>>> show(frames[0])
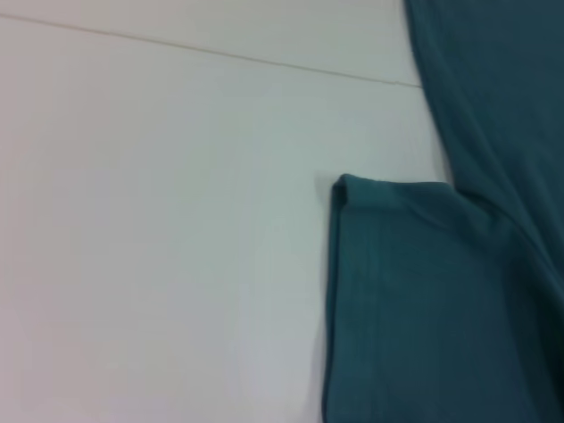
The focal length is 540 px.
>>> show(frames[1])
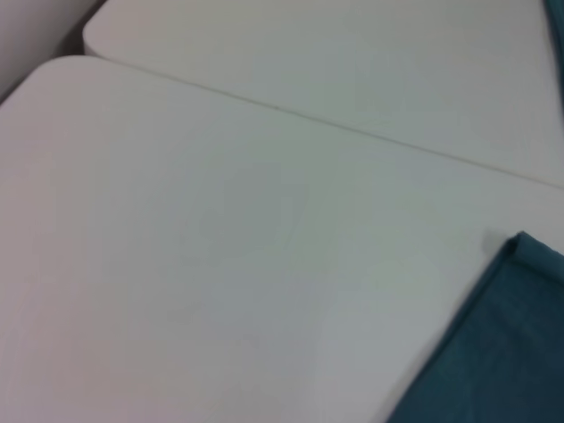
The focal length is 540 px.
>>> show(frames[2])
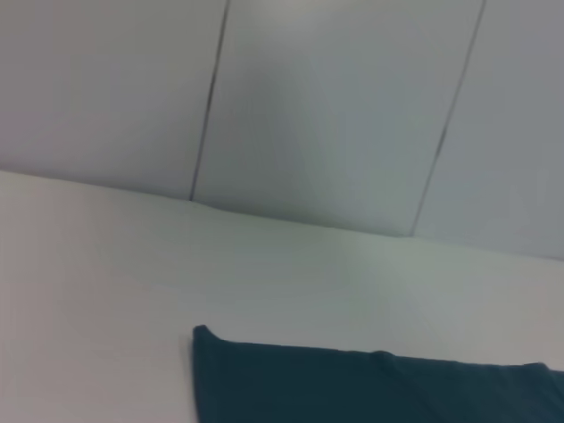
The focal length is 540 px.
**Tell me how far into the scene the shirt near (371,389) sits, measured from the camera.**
46.5 cm

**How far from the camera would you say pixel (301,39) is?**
82.2 cm

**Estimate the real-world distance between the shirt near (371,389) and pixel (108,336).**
22.5 cm

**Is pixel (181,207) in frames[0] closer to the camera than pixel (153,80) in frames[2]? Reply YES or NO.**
YES

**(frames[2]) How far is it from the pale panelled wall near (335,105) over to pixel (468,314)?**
37.7 cm

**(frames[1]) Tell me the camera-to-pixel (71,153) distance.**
27.5 cm

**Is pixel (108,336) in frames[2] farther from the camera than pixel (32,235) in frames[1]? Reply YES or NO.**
YES

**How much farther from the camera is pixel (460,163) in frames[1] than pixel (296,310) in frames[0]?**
9.1 cm

